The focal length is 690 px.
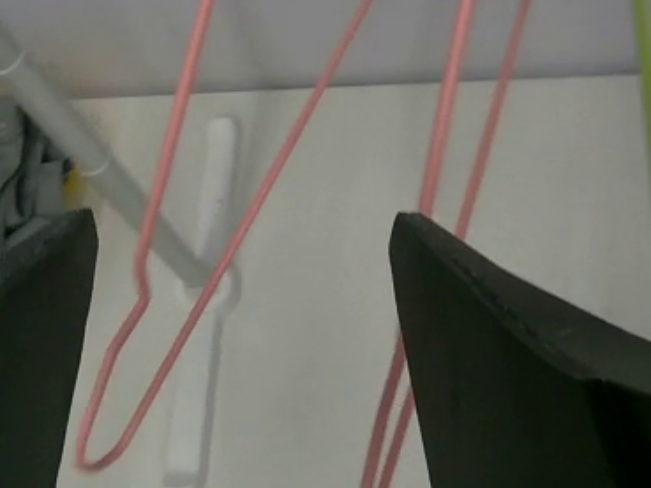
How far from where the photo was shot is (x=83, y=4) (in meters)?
0.602

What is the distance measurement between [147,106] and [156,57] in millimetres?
78

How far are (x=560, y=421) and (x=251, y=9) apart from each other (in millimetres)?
568

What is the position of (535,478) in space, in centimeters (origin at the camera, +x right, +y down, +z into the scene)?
(2.6, 2.9, 9.1)

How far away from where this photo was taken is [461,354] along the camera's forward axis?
0.371ft

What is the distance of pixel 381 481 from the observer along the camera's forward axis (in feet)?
1.756

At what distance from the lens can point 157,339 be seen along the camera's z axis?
2.053 ft

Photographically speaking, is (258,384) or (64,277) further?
(258,384)

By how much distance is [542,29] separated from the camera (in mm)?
592

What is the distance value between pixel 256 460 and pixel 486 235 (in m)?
0.273

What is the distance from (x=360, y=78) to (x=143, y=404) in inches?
14.39

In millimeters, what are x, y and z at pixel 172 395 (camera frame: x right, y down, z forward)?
(-134, 130, 594)

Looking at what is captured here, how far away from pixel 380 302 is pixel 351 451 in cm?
12.7

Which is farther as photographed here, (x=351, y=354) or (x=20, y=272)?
(x=351, y=354)

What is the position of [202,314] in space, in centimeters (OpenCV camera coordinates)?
(-11.2, 6.0, 61.4)

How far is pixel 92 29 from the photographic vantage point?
631 mm

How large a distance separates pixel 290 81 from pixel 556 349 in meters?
0.620

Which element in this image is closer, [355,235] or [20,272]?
[20,272]

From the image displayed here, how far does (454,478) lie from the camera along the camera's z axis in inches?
4.73

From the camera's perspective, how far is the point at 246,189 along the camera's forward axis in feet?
2.189

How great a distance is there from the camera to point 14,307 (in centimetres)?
9.3
